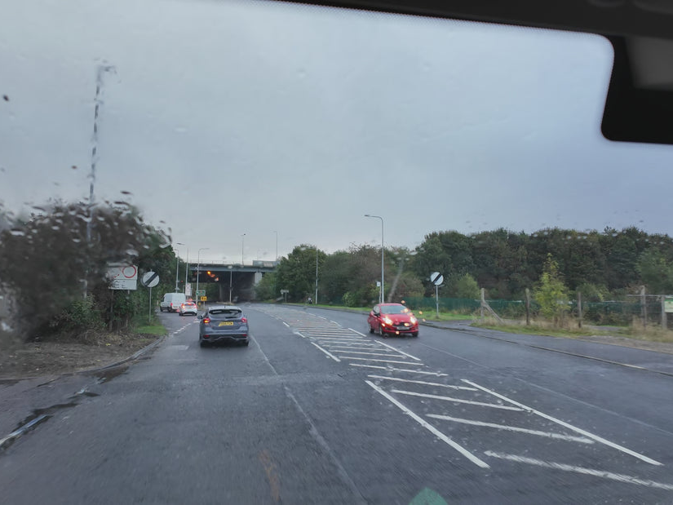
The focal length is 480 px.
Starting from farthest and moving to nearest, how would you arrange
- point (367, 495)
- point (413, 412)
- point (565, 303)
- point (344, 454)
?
1. point (565, 303)
2. point (413, 412)
3. point (344, 454)
4. point (367, 495)

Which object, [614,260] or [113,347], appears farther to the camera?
[614,260]

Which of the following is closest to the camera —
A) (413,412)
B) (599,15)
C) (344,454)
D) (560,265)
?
(599,15)

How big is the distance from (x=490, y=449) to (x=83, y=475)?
167 inches

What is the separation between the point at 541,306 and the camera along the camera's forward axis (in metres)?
25.3

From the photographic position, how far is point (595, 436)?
606cm

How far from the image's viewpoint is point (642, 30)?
3.12 meters

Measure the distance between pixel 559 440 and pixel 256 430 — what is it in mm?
3708

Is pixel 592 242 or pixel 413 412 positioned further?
pixel 592 242

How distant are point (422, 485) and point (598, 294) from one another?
33.5 m

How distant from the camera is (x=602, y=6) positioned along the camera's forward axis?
294cm

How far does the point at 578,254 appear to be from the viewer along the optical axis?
168ft

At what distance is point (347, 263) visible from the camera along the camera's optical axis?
6251 cm

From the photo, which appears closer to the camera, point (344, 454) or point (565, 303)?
point (344, 454)

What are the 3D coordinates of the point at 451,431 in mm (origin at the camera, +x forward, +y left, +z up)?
(6131, -1446, -2269)

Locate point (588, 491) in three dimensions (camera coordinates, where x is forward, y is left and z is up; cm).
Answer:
(424, -217, -206)

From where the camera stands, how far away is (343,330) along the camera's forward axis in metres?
22.9

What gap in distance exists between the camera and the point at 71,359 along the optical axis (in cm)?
1249

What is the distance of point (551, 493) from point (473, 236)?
59.5 meters

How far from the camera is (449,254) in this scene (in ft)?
199

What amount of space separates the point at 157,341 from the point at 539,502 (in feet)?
55.4

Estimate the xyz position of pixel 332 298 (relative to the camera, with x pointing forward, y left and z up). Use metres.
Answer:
(70.11, 0.67, -6.69)

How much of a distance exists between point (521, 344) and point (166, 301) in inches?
1681
